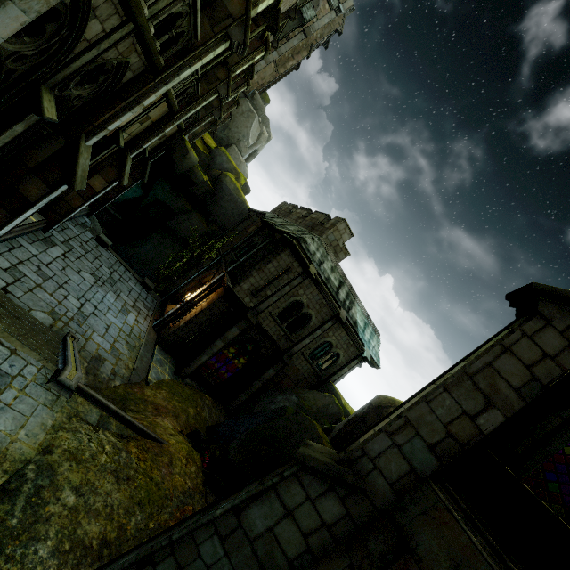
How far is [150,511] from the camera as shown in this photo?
644 cm

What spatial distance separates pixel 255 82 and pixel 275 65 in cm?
296

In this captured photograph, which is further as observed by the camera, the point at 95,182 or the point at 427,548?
the point at 95,182

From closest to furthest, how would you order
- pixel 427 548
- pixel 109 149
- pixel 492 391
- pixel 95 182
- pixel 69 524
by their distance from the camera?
1. pixel 427 548
2. pixel 492 391
3. pixel 69 524
4. pixel 109 149
5. pixel 95 182

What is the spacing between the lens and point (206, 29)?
8.27m

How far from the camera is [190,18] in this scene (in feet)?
23.2

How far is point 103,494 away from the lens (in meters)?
5.89

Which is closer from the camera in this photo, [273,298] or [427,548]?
[427,548]

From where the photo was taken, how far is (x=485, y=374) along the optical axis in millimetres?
4035

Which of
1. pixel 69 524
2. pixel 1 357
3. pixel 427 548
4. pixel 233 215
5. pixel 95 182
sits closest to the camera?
pixel 427 548

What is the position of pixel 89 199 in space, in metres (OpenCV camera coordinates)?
(-9.57, -4.21, 13.95)

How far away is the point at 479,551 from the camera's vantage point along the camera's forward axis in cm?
307

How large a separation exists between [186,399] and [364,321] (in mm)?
12490

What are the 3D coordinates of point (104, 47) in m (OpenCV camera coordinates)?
(-3.78, -4.98, 5.98)

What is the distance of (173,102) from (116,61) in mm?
5815

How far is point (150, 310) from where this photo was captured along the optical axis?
61.3 feet

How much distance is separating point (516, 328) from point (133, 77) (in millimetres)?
10782

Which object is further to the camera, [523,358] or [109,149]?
[109,149]

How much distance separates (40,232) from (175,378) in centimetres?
973

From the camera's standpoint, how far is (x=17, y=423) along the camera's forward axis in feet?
18.3

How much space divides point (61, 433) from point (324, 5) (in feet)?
144

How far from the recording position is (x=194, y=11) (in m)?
6.78

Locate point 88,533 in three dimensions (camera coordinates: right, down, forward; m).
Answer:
(-3.59, 4.54, 5.21)
